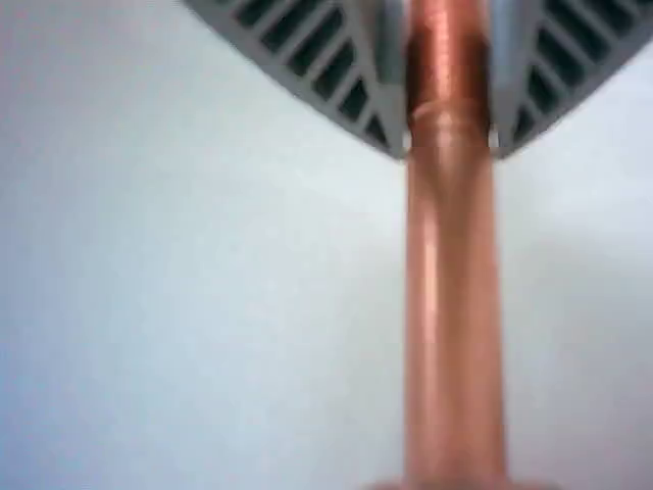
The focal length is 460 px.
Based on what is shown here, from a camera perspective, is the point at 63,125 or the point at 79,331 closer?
the point at 63,125

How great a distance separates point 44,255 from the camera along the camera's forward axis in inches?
6.66

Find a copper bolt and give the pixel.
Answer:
[454, 307]

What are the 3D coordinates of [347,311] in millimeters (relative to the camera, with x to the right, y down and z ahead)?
(11, 25, 157)

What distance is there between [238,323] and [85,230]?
2.42 inches

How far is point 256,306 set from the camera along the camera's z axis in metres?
0.164

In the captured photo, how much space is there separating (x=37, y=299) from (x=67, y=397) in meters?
0.066

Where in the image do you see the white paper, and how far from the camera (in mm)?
(185,307), 171 mm

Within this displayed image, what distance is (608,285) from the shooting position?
5.13 inches

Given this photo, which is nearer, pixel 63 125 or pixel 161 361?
pixel 63 125

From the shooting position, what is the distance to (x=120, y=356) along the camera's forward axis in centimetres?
19.6

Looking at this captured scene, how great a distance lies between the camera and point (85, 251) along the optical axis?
164mm

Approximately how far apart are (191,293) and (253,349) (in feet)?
0.107

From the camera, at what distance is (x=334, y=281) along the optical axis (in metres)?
0.150

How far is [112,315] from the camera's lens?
0.596 ft

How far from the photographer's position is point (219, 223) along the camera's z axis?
145 mm

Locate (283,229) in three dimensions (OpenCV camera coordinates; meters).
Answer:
(-0.010, -0.003, 0.142)

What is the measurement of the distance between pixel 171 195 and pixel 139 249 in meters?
0.028
